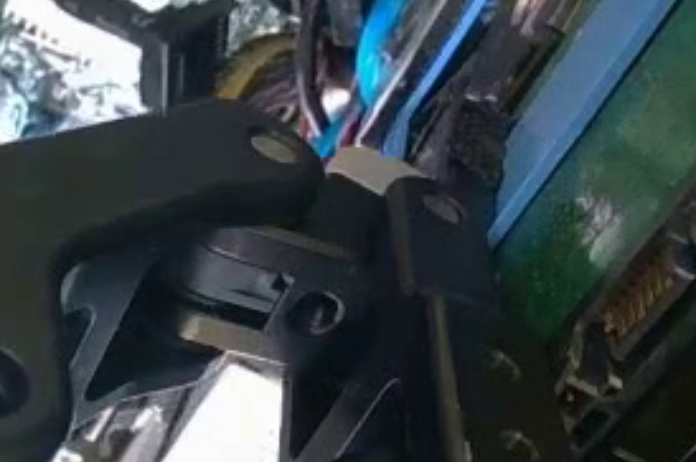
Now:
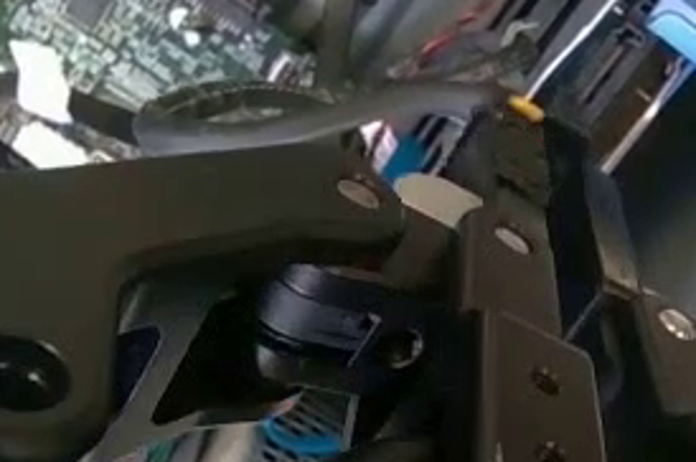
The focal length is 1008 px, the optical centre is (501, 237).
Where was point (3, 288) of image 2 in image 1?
on the gripper
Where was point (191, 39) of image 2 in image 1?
out of view
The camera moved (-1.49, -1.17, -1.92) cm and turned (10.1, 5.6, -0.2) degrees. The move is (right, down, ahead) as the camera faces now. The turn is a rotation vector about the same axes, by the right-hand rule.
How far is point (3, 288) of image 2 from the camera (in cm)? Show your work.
In image 1: it moves with the camera, so can't triangulate
Estimated depth ≈ 7.3 cm
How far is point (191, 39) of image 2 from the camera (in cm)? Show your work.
In image 1: out of view, so can't triangulate
Estimated depth ≈ 32.8 cm
